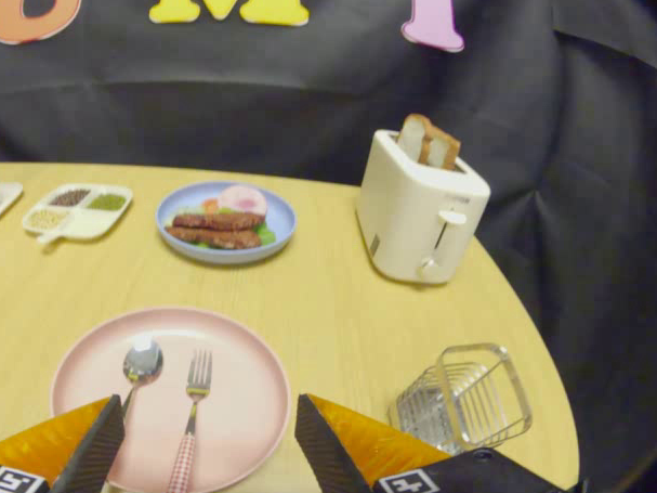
- Tell me how much more distant the point at (52,23) is than the point at (305,378). In cm, please. Answer in JSON.
- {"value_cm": 12.3}
- Tell me how much more distant the point at (125,247) is than the point at (107,446). In cm, please. Answer in JSON.
- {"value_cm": 32.0}
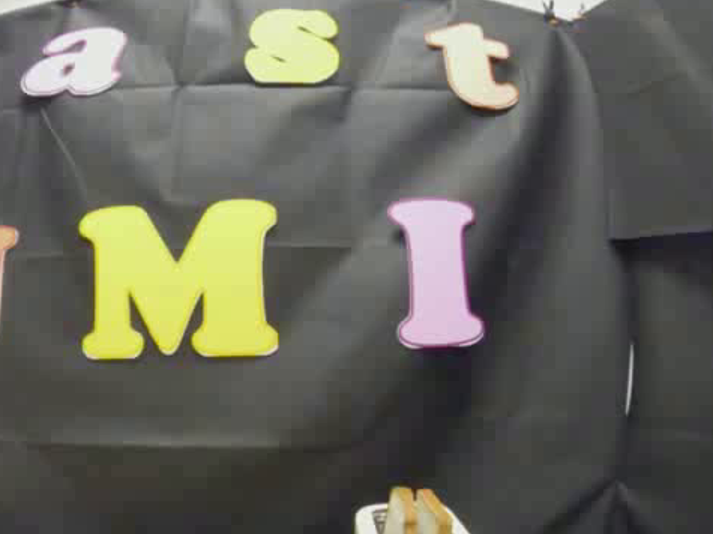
- Tell me how much more distant the point at (566,152) is than the point at (706,425). In cm, please. Answer in JSON.
- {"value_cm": 31.7}
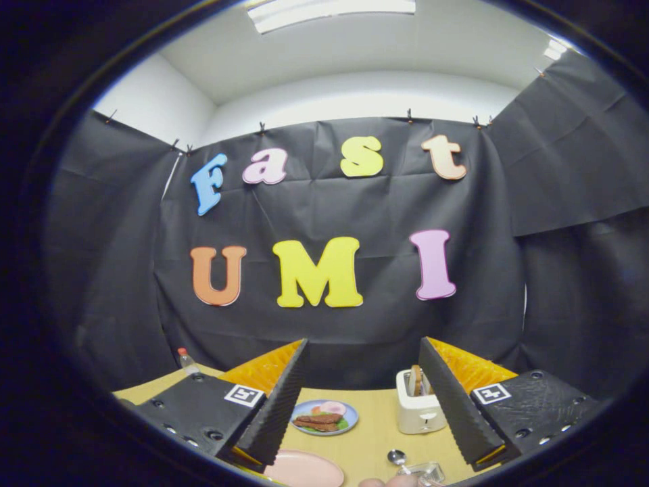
- Tell me how much more distant the point at (453,134) is than the point at (539,201). In cm, please. Answer in JSON.
- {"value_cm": 38.4}
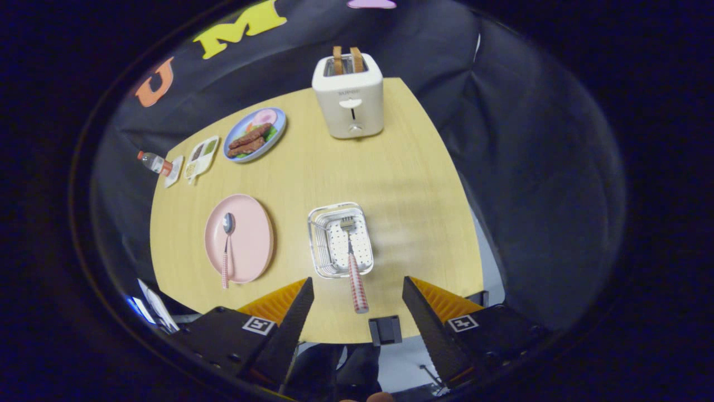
- Tell me how much more distant the point at (497,168) is than the pink plate at (251,245). In cm, please. Answer in JSON.
- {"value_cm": 29.3}
